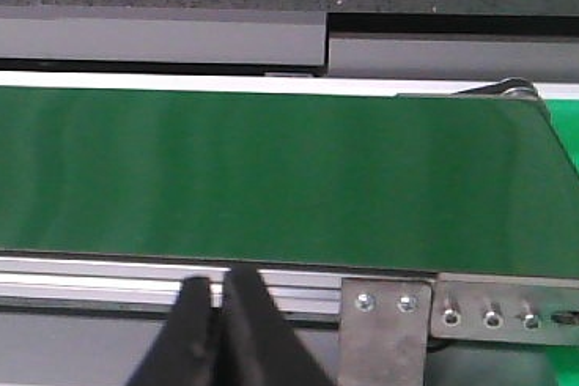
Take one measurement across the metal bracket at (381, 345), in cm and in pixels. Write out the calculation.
Real size ≈ 3.2 cm
Endpoints: (341, 343), (426, 349)
Size in pixels = √((426 − 341)² + (349 − 343)²) = 85 px
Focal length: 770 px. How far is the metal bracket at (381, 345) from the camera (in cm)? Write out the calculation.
Distance = focal length × real size ÷ size in pixels = 770 × 3.2 ÷ 85 = 29.0 cm
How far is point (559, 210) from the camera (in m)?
0.32
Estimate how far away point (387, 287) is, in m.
0.28
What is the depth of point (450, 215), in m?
0.32
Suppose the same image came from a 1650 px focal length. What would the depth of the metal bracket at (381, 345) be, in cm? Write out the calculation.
Distance = focal length × real size ÷ size in pixels = 1650 × 3.2 ÷ 85 = 62.1 cm
